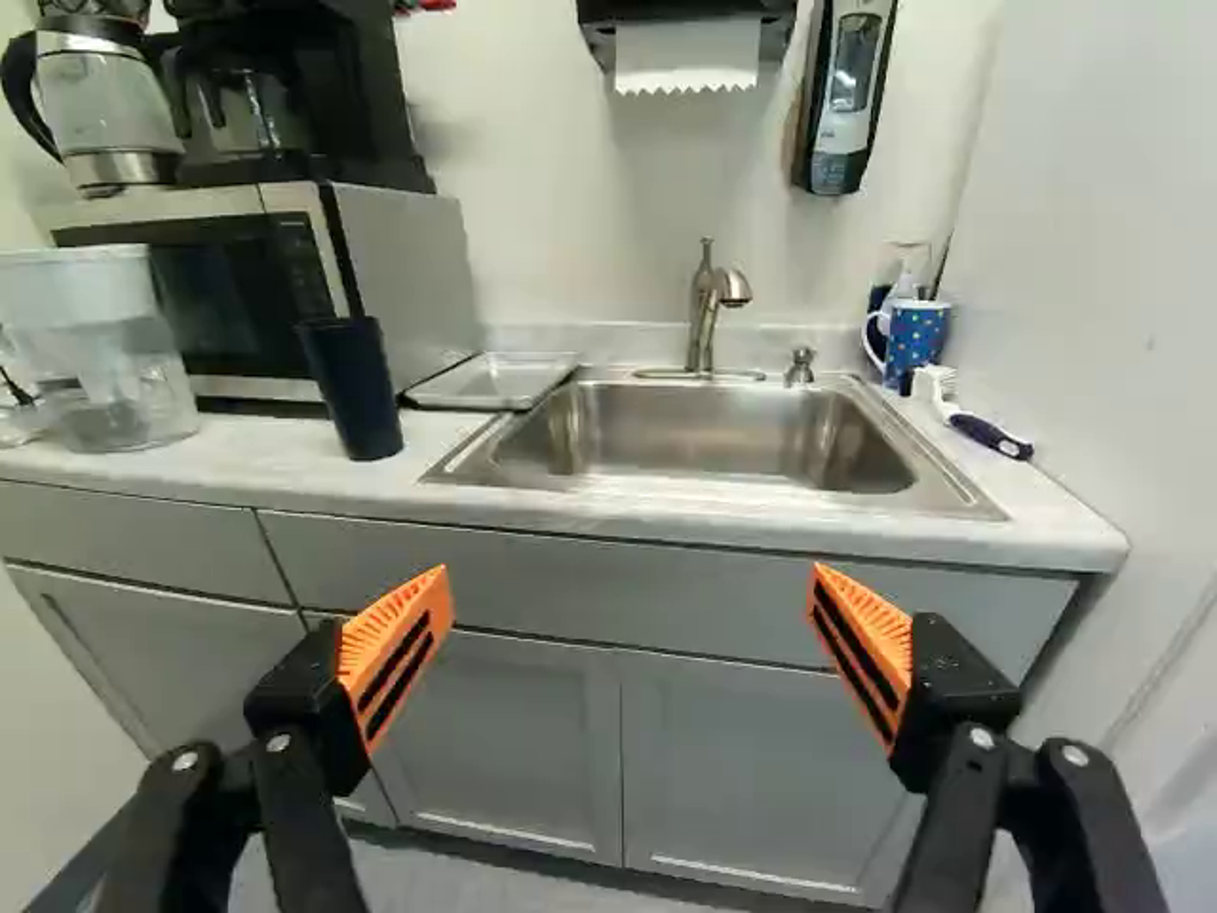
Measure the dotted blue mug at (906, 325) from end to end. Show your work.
Actual span: about 11.7 cm
Edges: (893, 301), (926, 362)
Apparent span = sqrt((926 - 893)^2 + (362 - 301)^2) = 69 px
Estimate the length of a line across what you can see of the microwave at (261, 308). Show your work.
Actual span: about 29.8 cm
Edges: (256, 186), (265, 401)
Apparent span = sqrt((265 - 256)^2 + (401 - 186)^2) = 215 px
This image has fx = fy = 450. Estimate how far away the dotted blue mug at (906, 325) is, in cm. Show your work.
Distance = focal length * actual span / apparent span = 450 * 11.7 / 69 = 76.3 cm
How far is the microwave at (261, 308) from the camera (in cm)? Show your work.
Distance = focal length * actual span / apparent span = 450 * 29.8 / 215 = 62.4 cm
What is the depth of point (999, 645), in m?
0.47
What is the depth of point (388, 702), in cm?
13.5
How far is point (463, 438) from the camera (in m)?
0.64
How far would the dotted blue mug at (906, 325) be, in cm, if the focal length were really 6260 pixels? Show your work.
Distance = focal length * actual span / apparent span = 6260 * 11.7 / 69 = 1061.5 cm
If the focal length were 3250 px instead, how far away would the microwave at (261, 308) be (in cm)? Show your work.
Distance = focal length * actual span / apparent span = 3250 * 29.8 / 215 = 450.5 cm
